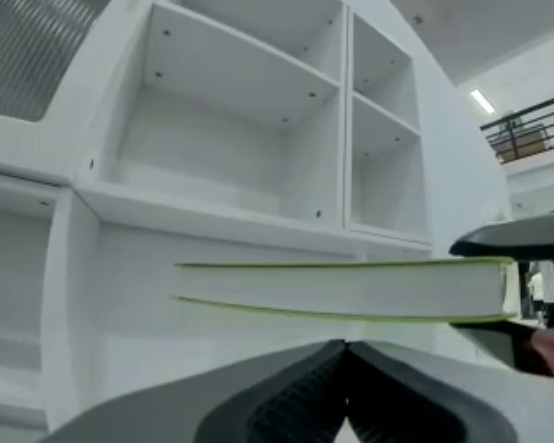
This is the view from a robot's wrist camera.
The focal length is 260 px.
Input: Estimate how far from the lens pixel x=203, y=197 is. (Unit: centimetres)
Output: Approximately 58 centimetres.
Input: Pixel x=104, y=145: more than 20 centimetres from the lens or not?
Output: Yes.
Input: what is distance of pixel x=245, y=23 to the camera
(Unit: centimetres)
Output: Approximately 66 centimetres.
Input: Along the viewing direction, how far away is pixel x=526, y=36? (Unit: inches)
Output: Approximately 83 inches.
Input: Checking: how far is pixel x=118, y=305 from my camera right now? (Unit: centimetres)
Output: Approximately 49 centimetres.
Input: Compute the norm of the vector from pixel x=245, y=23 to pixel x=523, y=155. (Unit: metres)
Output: Approximately 3.61 metres.
